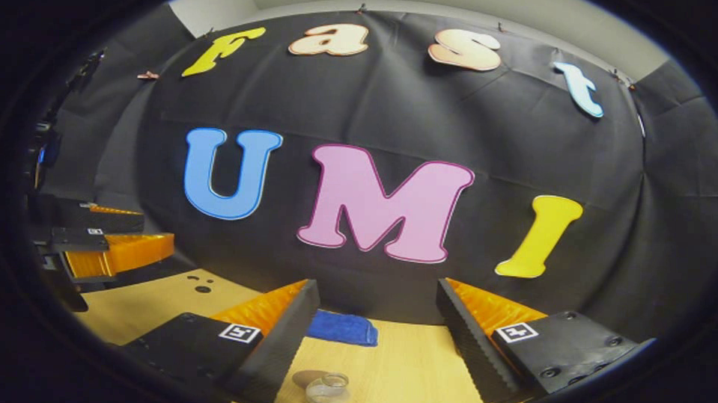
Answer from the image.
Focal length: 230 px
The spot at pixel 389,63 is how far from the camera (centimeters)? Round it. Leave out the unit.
48

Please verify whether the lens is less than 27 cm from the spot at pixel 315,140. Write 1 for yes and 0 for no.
0

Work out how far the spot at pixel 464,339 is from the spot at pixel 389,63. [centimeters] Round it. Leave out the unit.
63

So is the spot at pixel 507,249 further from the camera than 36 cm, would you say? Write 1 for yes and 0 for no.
1

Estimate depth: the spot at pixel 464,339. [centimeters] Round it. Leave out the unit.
8

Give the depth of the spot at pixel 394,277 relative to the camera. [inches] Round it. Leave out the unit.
22

